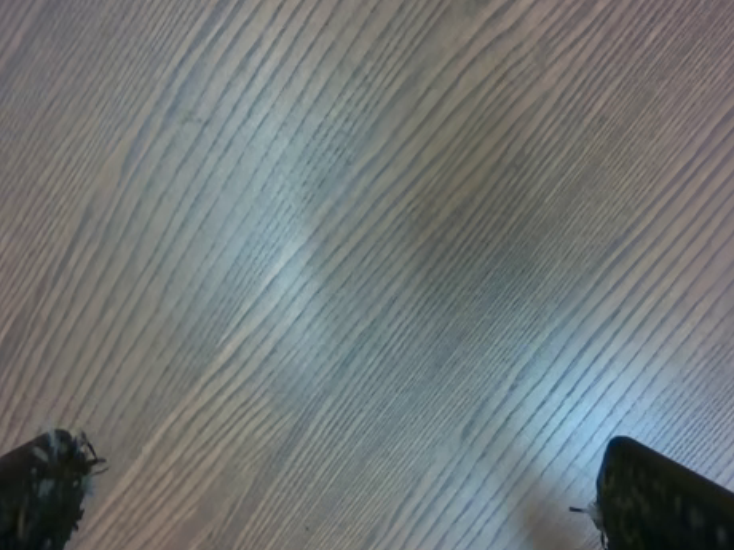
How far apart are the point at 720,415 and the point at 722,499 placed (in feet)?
1.139

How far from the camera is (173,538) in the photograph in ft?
1.201

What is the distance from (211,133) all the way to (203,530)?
0.905 feet

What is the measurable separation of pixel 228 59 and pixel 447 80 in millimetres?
133

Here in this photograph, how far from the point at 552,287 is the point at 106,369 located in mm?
302

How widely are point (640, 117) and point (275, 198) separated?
0.230 metres

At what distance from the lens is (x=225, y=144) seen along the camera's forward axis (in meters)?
0.319

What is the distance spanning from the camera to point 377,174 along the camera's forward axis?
0.324 metres

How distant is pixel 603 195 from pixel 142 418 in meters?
0.338

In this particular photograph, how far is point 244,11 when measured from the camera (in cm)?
30.6

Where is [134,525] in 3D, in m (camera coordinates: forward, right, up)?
(0.364, -0.167, -0.180)

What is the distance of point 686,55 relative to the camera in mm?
313

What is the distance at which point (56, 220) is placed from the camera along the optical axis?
1.071ft

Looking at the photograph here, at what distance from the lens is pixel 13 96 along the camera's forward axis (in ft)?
1.026

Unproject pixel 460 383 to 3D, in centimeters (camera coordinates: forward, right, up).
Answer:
(34.8, 6.2, -7.2)

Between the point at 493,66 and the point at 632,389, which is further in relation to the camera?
the point at 632,389

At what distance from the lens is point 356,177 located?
0.324 metres

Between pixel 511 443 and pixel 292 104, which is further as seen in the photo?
pixel 511 443

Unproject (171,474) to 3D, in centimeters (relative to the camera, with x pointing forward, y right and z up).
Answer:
(35.7, -13.7, -14.0)

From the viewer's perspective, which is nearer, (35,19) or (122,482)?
(35,19)

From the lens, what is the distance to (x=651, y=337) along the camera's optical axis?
0.343 m
